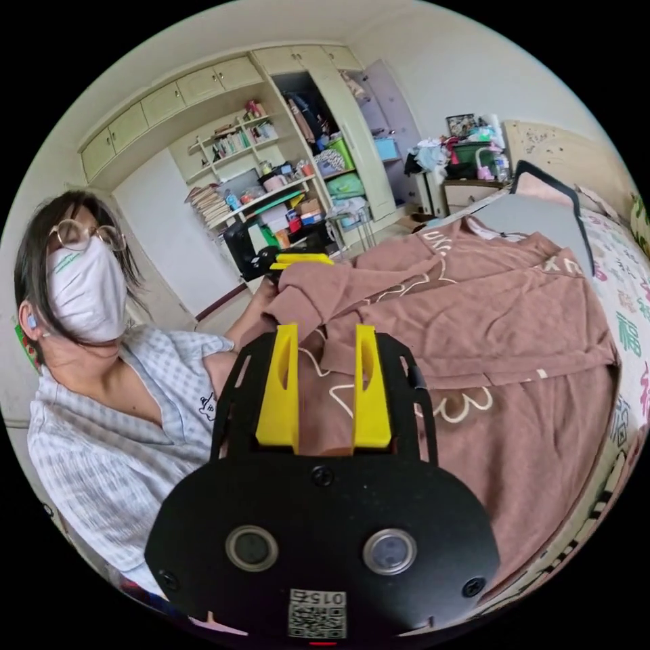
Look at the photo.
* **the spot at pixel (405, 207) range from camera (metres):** 2.2
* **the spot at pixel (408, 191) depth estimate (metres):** 2.1
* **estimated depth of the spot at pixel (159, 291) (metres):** 1.8
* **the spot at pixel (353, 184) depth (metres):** 1.8
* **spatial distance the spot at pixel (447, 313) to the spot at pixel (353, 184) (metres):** 2.2
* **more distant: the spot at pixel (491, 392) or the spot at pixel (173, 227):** spot at pixel (173, 227)
